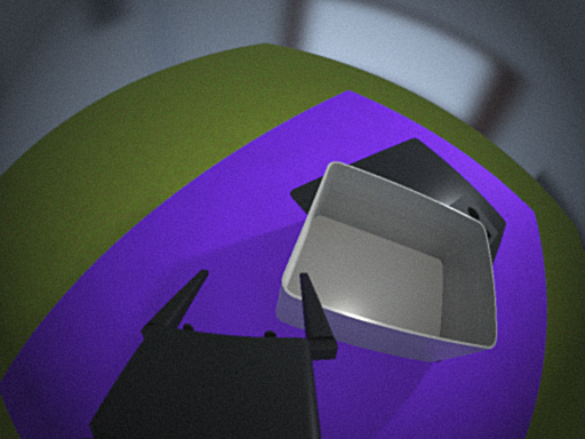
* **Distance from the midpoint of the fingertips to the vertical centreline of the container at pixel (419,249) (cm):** 16.7
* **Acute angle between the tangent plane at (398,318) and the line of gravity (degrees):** 90
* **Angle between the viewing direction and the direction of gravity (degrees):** 37
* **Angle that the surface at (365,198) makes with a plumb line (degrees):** 0
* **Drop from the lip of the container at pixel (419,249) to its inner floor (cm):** 10.9
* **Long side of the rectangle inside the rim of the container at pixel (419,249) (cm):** 23.9
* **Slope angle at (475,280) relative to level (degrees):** 90
